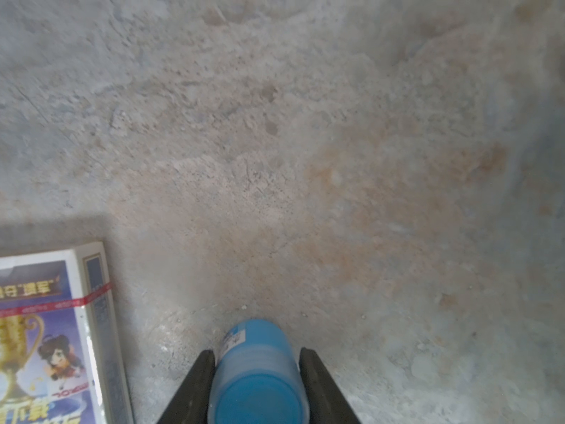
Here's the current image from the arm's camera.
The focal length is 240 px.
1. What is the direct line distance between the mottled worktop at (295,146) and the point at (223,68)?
0.043 metres
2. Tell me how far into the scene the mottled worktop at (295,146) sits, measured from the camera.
0.107 metres
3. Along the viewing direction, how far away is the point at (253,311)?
0.107 metres
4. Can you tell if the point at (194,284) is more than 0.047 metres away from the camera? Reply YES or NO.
YES
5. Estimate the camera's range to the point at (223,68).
0.100 metres
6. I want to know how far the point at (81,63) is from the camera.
0.091 metres
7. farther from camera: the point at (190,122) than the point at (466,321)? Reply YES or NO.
NO
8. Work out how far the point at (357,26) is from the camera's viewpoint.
0.109 metres
